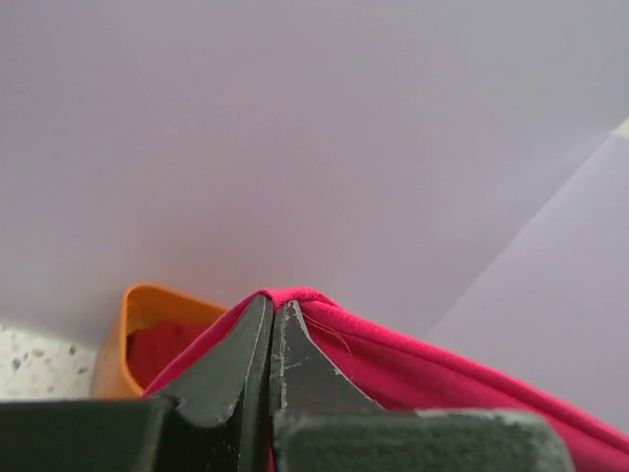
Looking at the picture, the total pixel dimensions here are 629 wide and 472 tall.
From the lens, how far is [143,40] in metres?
0.66

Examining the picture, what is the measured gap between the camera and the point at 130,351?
2.521 feet

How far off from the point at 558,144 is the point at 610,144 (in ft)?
0.43

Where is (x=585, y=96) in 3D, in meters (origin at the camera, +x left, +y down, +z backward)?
(-0.546, -0.280, -0.951)

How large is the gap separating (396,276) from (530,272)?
0.29 metres

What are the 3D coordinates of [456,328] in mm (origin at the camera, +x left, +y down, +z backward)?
(-342, 222, -1155)

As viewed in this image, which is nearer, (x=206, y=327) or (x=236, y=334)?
(x=236, y=334)

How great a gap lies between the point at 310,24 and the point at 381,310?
2.155 feet

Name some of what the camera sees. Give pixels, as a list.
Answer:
- cloth (415,362)

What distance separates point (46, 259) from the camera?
0.80 metres

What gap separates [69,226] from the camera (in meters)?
0.78

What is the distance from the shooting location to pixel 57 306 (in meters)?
0.85

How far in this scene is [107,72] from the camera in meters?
0.67

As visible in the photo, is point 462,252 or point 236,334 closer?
point 236,334

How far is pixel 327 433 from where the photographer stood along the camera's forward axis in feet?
0.11

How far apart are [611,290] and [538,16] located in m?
0.53

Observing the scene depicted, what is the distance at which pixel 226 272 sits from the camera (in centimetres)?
92.8

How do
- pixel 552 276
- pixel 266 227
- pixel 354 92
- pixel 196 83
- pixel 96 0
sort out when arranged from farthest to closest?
1. pixel 552 276
2. pixel 266 227
3. pixel 354 92
4. pixel 196 83
5. pixel 96 0
